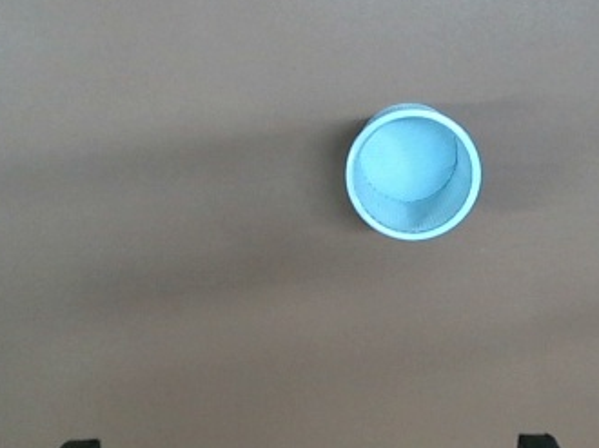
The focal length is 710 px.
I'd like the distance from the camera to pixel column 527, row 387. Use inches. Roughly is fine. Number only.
24
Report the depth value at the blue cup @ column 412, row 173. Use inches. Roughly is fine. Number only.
22
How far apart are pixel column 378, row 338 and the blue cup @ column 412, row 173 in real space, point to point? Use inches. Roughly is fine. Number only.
6
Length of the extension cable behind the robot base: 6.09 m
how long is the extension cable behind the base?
6.09 m
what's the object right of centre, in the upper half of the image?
a light blue round cup or container
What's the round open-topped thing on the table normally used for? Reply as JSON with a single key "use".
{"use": "holding small items or liquid"}
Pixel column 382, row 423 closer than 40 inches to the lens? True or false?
true
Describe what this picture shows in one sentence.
A light blue, round, open-topped container sits on a plain brownish-grey surface, with dark gripper tips just visible at the bottom corners.
